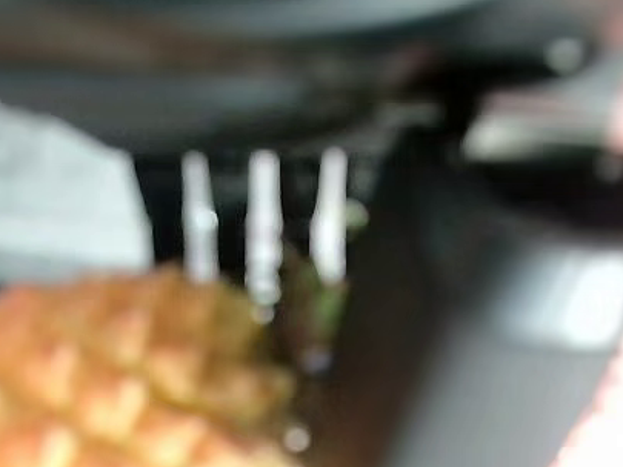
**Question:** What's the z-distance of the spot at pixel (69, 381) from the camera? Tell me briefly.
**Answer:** It's 8.3 cm away.

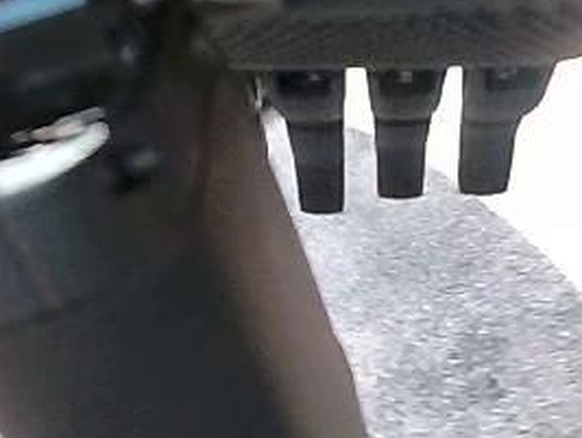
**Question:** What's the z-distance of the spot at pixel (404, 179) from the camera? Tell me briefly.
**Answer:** It's 13.9 cm away.

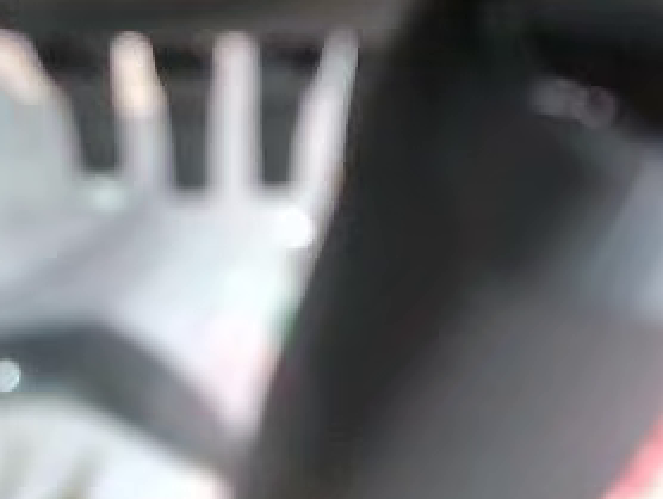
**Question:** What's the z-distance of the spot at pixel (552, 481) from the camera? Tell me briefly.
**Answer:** It's 7.2 cm away.

